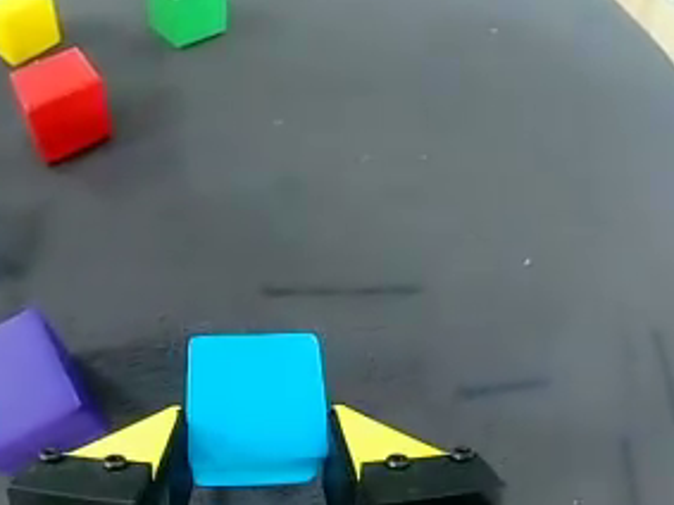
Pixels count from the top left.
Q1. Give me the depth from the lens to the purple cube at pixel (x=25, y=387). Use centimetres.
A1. ~10.3cm

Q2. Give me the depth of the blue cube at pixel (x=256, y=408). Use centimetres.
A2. ~10.1cm

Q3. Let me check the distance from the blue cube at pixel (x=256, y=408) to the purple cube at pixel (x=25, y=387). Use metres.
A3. ~0.054m

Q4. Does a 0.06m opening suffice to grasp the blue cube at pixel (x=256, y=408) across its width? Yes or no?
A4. Yes

